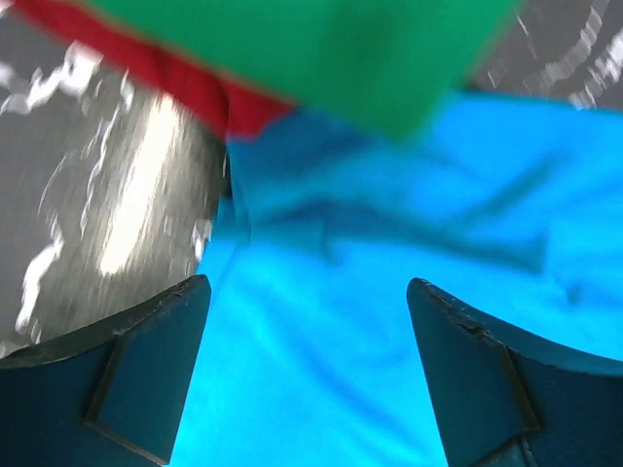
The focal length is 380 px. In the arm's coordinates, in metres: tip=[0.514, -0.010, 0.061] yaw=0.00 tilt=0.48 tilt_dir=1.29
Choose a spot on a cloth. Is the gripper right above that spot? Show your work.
Cloth: pixel (230, 109)
Where the gripper would land: (297, 245)
Offset right in the picture ≈ -0.026 m
Offset up in the picture ≈ 0.065 m
Picture right, in the arm's axes = (cos(yaw), sin(yaw)) = (cos(0.00), sin(0.00)) = (1.000, 0.000)
Picture up, in the arm's axes = (-sin(yaw), cos(yaw)) = (0.000, 1.000)
Move = offset right × picture right + offset up × picture up = -0.026 × (1.000, 0.000) + 0.065 × (0.000, 1.000) = (-0.026, 0.065) m
Goal = tip + move = (0.514, -0.010) + (-0.026, 0.065) = (0.488, 0.055) m
Length of the move = √((-0.026)² + 0.065²) = 0.070 m
Lined up (within 0.02 m)? 0.070 ≥ 0.02, so no
